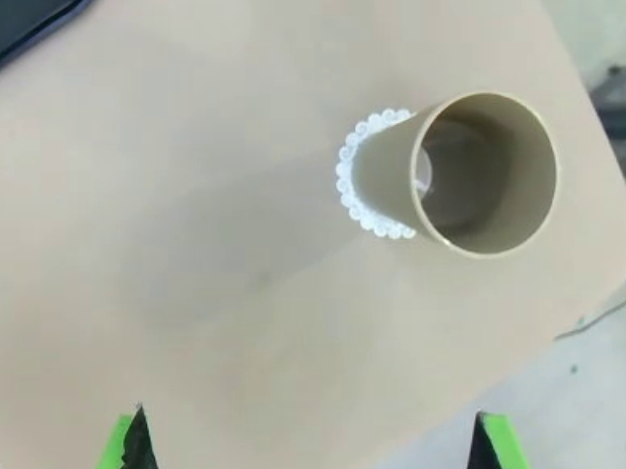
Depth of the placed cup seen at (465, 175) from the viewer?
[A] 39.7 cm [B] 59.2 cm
A
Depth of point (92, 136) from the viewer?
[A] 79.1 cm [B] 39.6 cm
B
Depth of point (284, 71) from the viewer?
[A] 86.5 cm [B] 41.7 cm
B
